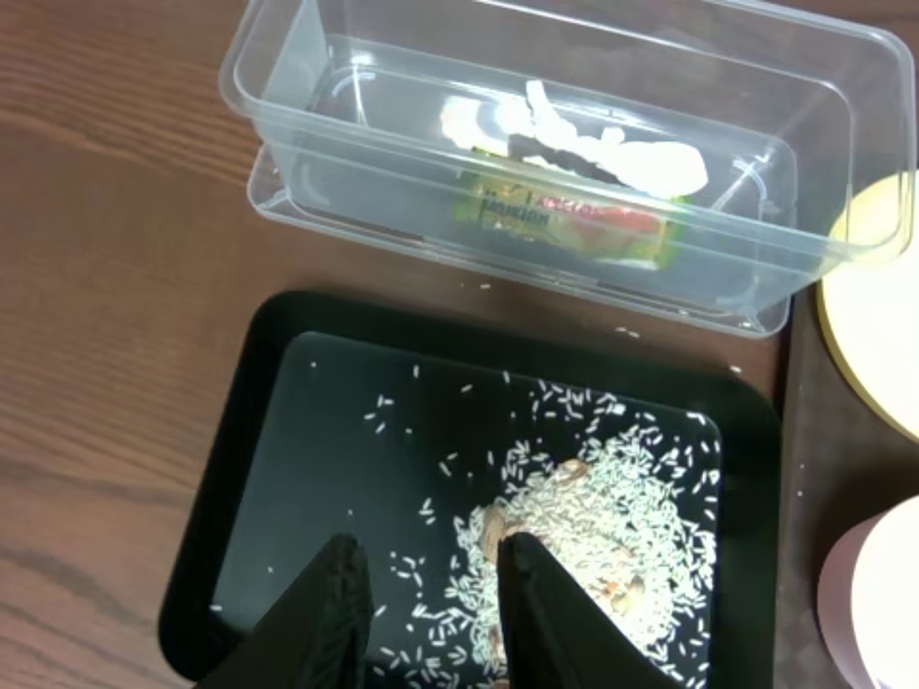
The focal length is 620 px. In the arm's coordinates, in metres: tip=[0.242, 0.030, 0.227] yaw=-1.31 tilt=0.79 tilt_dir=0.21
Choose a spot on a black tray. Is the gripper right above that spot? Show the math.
Black tray: at (334, 351)
Where the gripper would land: (397, 563)
Gap right in the picture ≈ -0.038 m
Gap up in the picture ≈ 0.113 m
Picture right, in the arm's axes = (cos(yaw), sin(yaw)) = (cos(-1.31), sin(-1.31)) = (0.258, -0.966)
Picture up, in the arm's axes = (-sin(yaw), cos(yaw)) = (0.966, 0.258)
Move = gap right × picture right + gap up × picture up = -0.038 × (0.258, -0.966) + 0.113 × (0.966, 0.258) = (0.099, 0.066) m
Goal = tip + move = (0.242, 0.030) + (0.099, 0.066) = (0.341, 0.096) m
Length of the move = √(0.099² + 0.066²) = 0.119 m
Lined up (within 0.02 m)? 0.119 ≥ 0.02, so no
